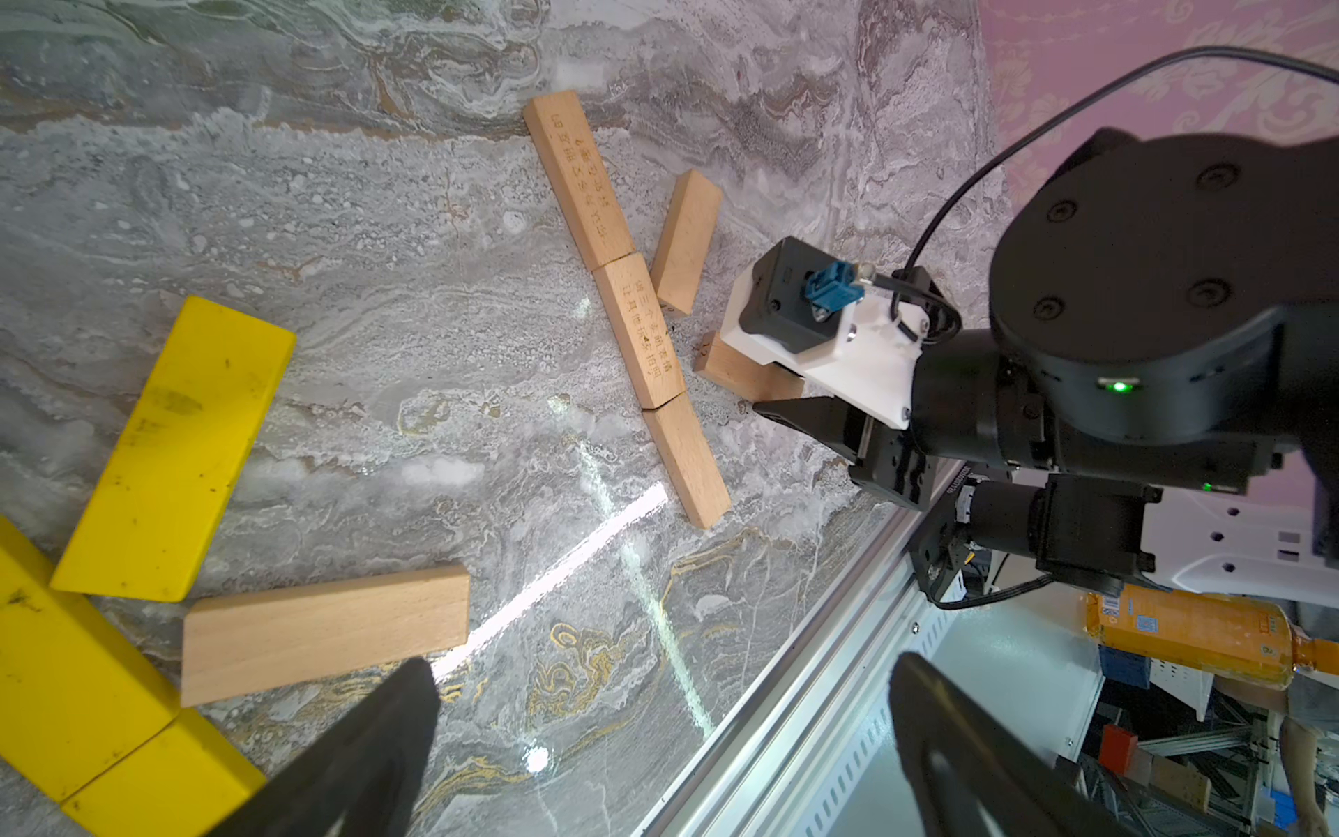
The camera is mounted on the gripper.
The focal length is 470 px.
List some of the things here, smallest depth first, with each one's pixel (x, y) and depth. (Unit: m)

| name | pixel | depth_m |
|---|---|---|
| yellow block | [151, 518] | 0.148 |
| yellow block | [183, 781] | 0.153 |

